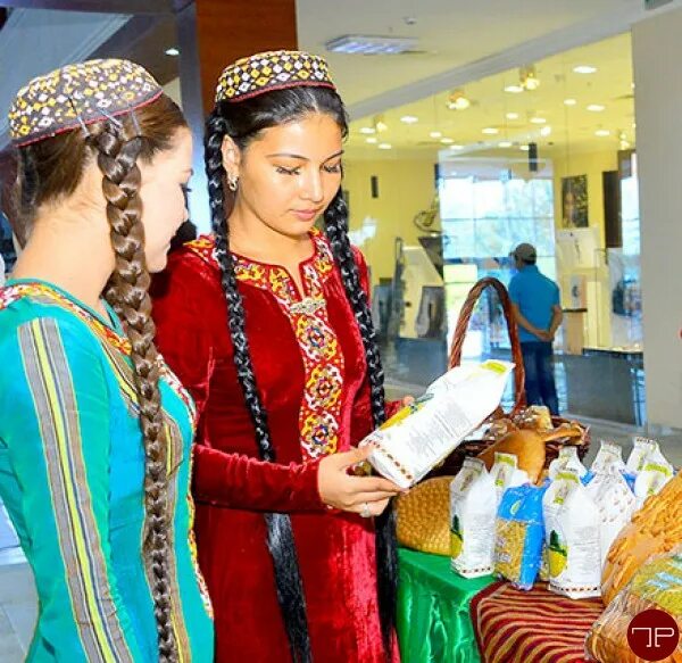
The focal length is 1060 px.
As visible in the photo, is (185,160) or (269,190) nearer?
(185,160)

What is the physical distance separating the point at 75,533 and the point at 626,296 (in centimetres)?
757

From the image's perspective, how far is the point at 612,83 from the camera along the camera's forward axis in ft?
27.1

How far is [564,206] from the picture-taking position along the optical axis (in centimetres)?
900

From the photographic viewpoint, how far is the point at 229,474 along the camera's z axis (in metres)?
1.51

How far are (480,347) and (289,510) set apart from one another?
26.9 feet

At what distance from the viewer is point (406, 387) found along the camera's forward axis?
10984 millimetres

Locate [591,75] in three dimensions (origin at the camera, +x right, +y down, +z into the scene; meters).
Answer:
(2.01, -2.05, 8.50)

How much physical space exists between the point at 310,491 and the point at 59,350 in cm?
60

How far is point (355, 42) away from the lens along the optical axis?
847 cm

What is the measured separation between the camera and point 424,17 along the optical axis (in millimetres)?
7812

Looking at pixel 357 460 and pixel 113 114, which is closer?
pixel 113 114

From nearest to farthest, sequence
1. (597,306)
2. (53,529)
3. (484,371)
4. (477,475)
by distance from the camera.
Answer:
(53,529), (484,371), (477,475), (597,306)

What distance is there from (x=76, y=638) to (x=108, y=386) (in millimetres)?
242

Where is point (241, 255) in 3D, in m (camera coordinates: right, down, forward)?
(-0.16, -0.12, 1.66)

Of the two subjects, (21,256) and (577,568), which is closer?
(21,256)

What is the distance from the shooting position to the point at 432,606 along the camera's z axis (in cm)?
171

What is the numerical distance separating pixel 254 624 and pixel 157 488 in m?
0.58

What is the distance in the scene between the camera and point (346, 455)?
146 cm

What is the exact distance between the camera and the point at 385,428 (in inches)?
53.3

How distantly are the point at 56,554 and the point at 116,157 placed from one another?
39 cm

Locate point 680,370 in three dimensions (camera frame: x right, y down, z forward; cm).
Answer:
(240, 27, 752)

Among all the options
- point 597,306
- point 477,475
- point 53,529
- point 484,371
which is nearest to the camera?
point 53,529
